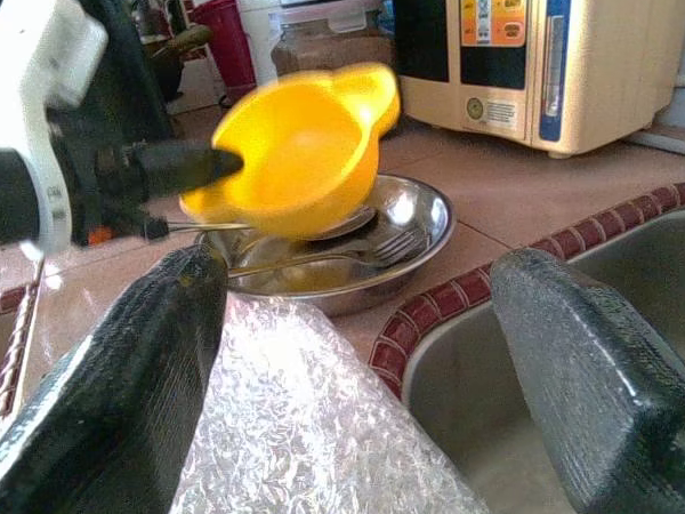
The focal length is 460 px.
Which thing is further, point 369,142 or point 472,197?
point 472,197

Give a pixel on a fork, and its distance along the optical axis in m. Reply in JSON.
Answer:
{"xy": [365, 250], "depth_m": 0.306}

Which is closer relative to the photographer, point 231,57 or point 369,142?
point 369,142

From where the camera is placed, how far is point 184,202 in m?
0.273

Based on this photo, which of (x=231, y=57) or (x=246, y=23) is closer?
(x=246, y=23)

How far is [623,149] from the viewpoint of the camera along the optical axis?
383mm

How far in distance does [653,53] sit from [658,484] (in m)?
0.394

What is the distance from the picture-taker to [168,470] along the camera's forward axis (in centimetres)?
6.6

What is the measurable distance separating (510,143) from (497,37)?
10.8cm

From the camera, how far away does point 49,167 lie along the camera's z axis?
191 millimetres

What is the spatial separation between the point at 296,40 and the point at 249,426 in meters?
0.392

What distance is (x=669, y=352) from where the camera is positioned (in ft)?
0.203

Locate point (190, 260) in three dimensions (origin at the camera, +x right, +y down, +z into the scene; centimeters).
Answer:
(-3.0, 0.1, 8.7)

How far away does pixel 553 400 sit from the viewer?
7.6 cm

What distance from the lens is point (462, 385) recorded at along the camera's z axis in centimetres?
28.1

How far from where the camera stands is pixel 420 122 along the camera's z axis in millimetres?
522

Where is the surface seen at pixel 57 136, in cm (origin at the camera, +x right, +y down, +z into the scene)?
(-12.5, -5.3, 19.6)

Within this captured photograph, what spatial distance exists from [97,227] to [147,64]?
30.0 centimetres
